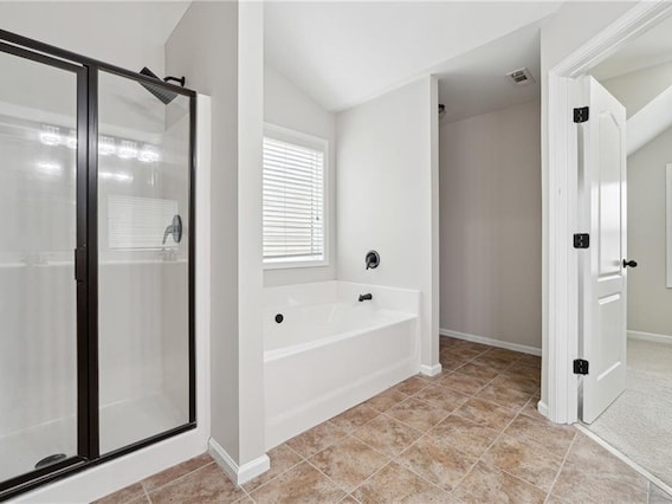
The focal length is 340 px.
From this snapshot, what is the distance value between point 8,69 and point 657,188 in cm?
548

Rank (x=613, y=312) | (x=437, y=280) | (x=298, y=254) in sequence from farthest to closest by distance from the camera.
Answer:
(x=298, y=254) → (x=437, y=280) → (x=613, y=312)

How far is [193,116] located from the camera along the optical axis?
1.87 metres

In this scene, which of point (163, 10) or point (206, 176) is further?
point (163, 10)

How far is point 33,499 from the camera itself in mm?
1436

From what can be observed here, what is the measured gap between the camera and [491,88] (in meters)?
3.05

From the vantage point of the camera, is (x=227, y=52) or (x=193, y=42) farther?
(x=193, y=42)

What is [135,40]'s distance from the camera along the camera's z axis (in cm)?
257

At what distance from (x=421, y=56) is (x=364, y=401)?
265cm

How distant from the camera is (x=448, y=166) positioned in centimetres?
401

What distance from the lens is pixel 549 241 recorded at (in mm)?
2044

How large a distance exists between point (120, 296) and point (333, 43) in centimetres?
242

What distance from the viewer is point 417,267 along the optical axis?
2.92m

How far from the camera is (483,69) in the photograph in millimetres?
2737

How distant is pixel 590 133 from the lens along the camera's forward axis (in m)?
1.94

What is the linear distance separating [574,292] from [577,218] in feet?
1.48

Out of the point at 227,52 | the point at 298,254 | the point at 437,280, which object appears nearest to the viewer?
the point at 227,52

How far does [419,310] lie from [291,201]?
1.60 metres

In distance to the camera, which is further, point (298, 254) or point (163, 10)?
point (298, 254)

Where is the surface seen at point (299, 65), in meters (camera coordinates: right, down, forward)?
(-0.32, -1.67, 3.06)

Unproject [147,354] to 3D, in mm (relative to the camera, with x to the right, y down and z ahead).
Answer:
(-1139, 621, 2119)

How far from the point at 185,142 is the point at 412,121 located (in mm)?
1880

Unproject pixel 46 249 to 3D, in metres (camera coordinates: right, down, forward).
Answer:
(-1.60, -0.02, 1.97)
